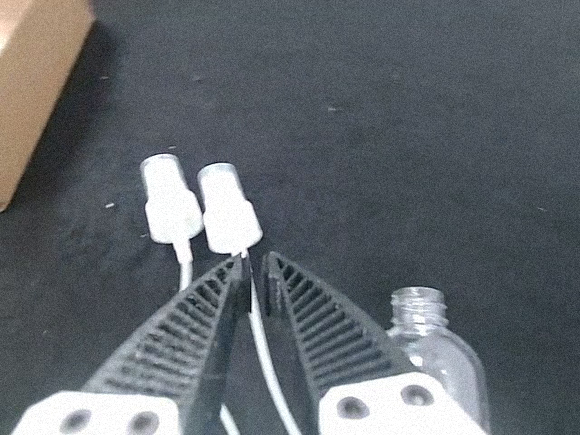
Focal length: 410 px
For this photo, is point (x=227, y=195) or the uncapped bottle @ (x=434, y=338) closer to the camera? The uncapped bottle @ (x=434, y=338).
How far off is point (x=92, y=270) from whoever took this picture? It's 7.8 inches away.
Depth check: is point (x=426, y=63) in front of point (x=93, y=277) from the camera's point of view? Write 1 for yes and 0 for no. 0
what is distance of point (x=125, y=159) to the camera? It's about 9.0 inches away.
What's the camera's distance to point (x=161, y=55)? About 10.4 inches.
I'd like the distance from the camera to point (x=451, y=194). Its depth is about 8.3 inches.
